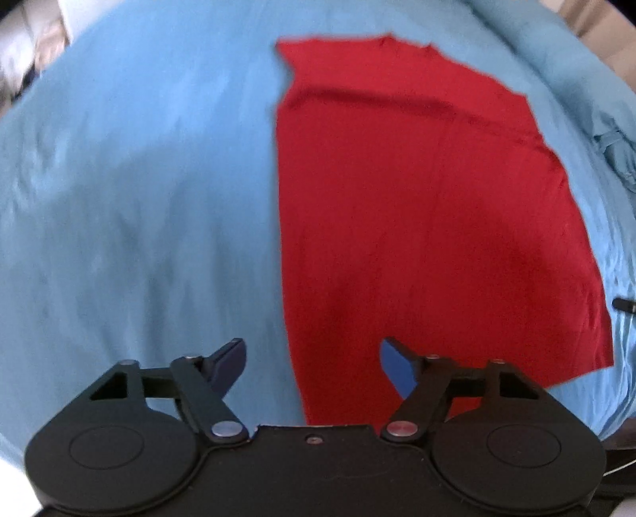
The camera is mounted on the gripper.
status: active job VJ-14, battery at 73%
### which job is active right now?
VJ-14

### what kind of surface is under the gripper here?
light blue fabric, like a bedsheet

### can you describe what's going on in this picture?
a red piece of clothing is spread out on light blue fabric, seen from above. a black two-fingered gripper reaches in from the bottom of the view, with its fingers open. bits of other stuff show at the corners, but they're hard to make out.

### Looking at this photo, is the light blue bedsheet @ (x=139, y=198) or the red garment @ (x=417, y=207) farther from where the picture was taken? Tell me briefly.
The red garment, by depth.

